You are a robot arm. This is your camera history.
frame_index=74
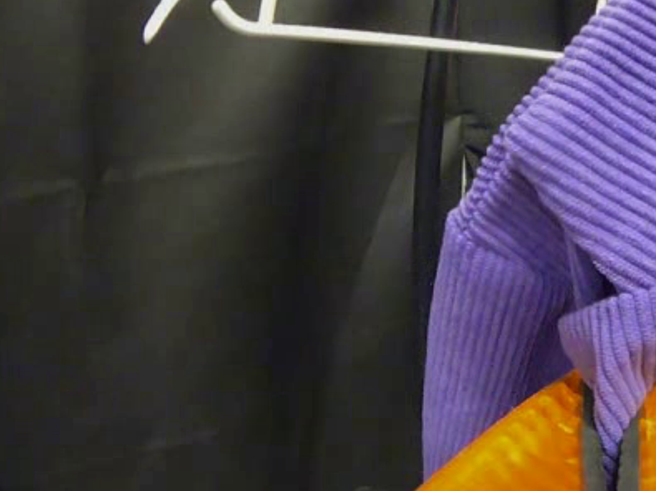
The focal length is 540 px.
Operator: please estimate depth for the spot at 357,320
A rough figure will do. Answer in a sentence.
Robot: Seen from the camera, the spot at 357,320 lies at a depth of 93 cm.
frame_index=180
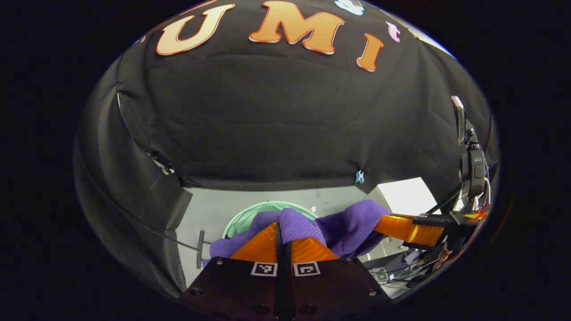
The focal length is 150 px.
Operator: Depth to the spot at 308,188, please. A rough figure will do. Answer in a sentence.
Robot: The spot at 308,188 lies at roughly 123 cm from the camera.
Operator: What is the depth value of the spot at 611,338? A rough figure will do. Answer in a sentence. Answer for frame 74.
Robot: The spot at 611,338 appears at a camera distance of 8 cm.
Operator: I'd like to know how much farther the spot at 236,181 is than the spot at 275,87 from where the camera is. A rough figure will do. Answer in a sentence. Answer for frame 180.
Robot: The distance from the camera to the spot at 236,181 exceeds that to the spot at 275,87 by 46 cm.
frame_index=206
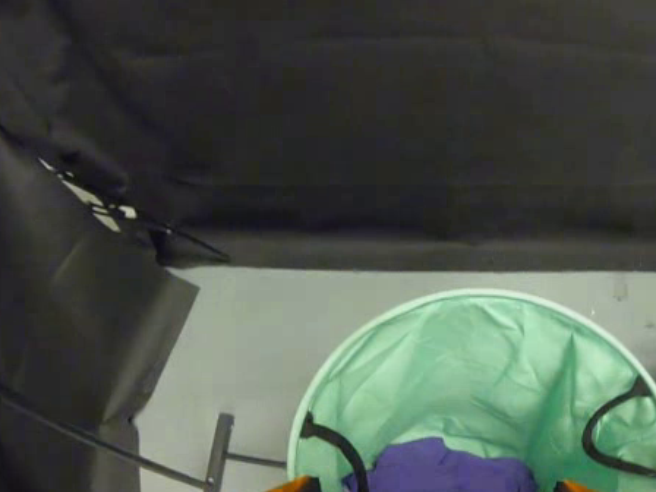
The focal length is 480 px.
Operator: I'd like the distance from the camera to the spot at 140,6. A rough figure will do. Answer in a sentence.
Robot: The z-distance from the camera to the spot at 140,6 is 50 cm.
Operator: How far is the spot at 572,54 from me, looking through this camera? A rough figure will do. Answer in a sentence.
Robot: The camera sees the spot at 572,54 at a depth of 50 cm.
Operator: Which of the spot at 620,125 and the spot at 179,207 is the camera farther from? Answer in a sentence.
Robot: Of the spot at 620,125 and the spot at 179,207, the one farther from the camera is the spot at 179,207.
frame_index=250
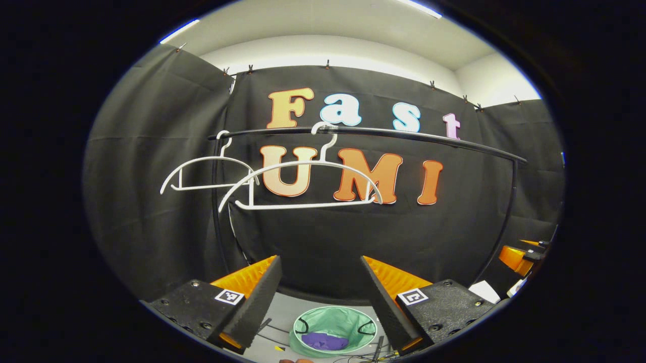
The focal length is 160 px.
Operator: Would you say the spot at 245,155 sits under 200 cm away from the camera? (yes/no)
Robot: yes
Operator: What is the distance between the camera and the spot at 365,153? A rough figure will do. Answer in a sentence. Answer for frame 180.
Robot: The spot at 365,153 is at a depth of 105 cm.
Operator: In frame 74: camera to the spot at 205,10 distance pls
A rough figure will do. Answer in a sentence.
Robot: The depth at the spot at 205,10 is 60 cm.
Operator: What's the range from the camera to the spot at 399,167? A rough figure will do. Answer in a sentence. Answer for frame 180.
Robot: The depth of the spot at 399,167 is 130 cm.
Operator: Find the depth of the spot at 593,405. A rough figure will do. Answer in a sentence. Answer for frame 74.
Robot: The camera sees the spot at 593,405 at a depth of 10 cm.
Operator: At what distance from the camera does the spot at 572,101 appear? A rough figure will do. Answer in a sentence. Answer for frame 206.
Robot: The spot at 572,101 sits 56 cm from the camera.
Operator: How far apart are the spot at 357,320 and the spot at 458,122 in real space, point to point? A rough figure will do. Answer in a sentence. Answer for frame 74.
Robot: A straight line from the spot at 357,320 to the spot at 458,122 would be 43 cm long.
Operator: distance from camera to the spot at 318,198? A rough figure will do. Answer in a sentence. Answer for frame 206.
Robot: Seen from the camera, the spot at 318,198 lies at a depth of 81 cm.
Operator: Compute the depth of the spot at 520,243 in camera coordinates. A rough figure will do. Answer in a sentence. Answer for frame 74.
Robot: From the lens, the spot at 520,243 is about 11 cm away.
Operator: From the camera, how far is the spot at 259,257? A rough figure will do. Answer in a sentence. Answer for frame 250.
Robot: The camera is separated from the spot at 259,257 by 107 cm.
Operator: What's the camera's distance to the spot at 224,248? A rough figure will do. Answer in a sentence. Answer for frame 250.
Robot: The range from the camera to the spot at 224,248 is 89 cm.
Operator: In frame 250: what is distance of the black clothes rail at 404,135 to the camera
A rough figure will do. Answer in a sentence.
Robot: The camera sees the black clothes rail at 404,135 at a depth of 32 cm.
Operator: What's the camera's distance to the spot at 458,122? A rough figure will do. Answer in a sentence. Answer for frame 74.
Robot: Along the camera's viewing axis, the spot at 458,122 is 88 cm out.
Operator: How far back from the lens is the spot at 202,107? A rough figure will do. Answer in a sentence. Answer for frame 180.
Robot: The depth at the spot at 202,107 is 54 cm.
